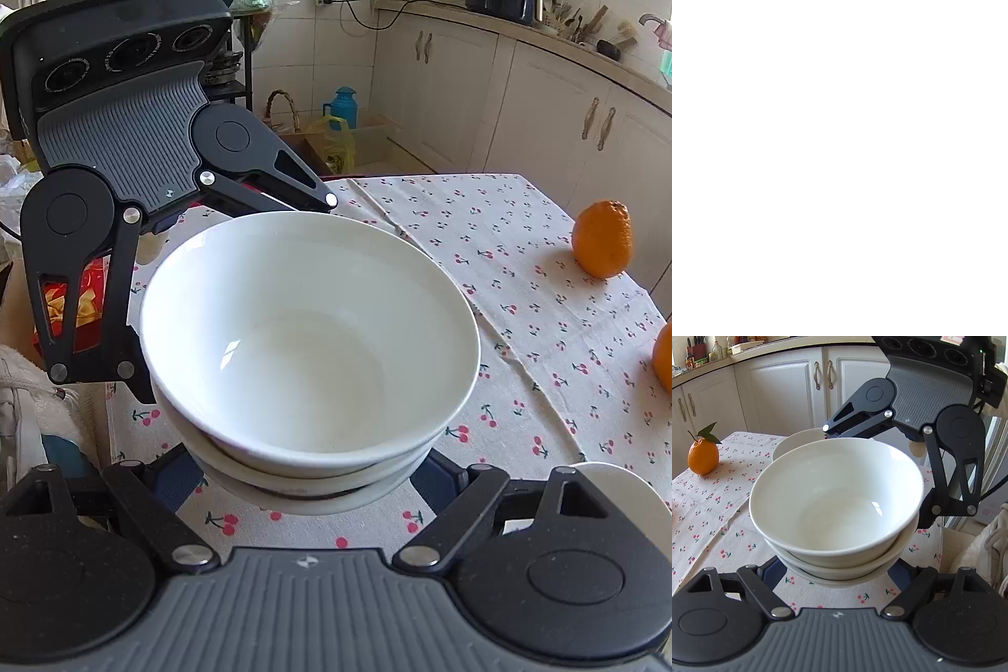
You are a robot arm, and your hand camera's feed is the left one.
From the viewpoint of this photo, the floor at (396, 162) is 170.0 centimeters away.
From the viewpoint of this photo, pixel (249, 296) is 14.1 centimeters away.
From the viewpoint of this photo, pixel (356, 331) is 15.1 centimeters away.
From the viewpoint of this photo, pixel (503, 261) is 36.7 centimeters away.
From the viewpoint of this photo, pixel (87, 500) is 7.8 centimeters away.
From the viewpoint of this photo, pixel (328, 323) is 15.2 centimeters away.
